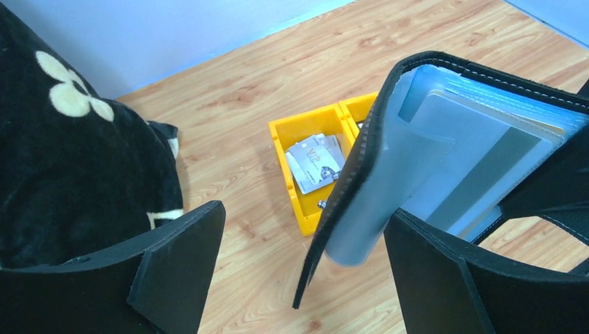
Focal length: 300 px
### What is the Euclidean distance from the gripper fingertips to the yellow tray at (332, 120)? Answer in mm.
I estimate 373 millimeters.

### What is the Euclidean distance from the gripper fingertips to the card holder at (508, 173)? Answer in mm.
roughly 95 millimeters

